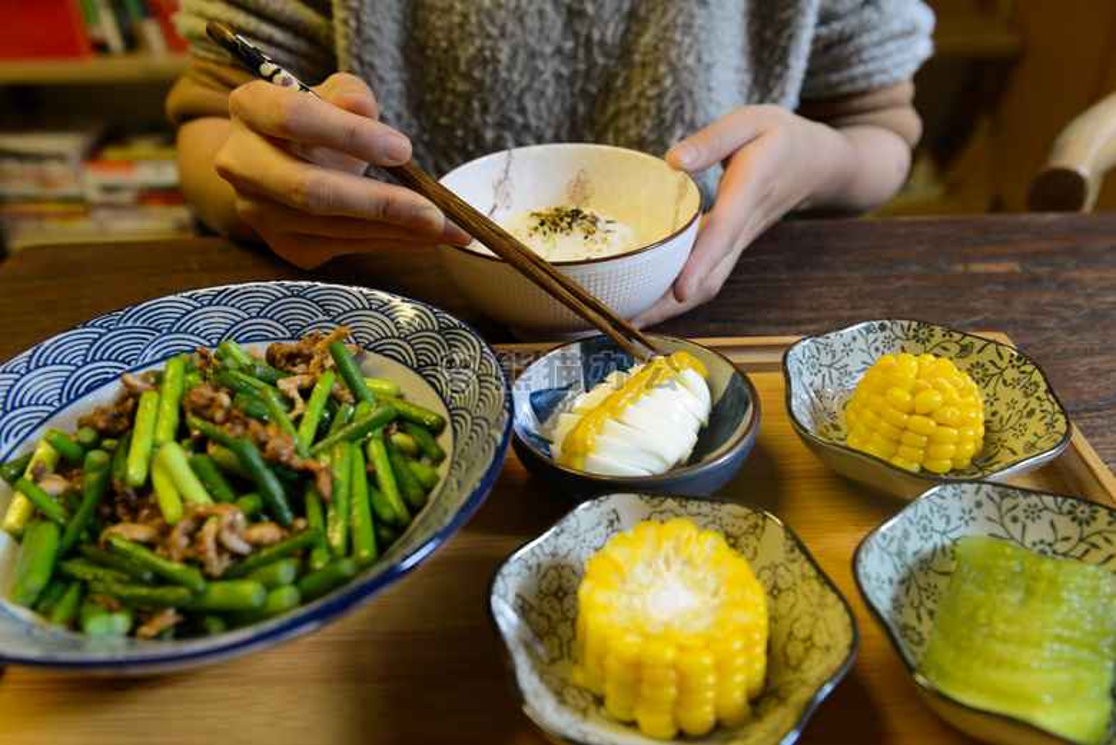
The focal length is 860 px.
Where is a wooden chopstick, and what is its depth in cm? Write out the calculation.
Pixel: (464, 215)
Edges: (206, 26), (661, 352)
Span in pixels = √((661 - 206)² + (352 - 26)²) = 560 px
Actual span ≈ 21.5 cm
Distance = focal length × actual span / span in pixels = 860 × 21.5 / 560 = 33.0 cm
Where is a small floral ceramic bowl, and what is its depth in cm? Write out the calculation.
Pixel: (983, 359)
Edges: (786, 382), (1069, 422)
Span in pixels = √((1069 - 786)² + (422 - 382)²) = 286 px
Actual span ≈ 11.1 cm
Distance = focal length × actual span / span in pixels = 860 × 11.1 / 286 = 33.4 cm
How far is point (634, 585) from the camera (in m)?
0.243
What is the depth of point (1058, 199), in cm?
48.5
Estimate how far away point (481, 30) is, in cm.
47.3
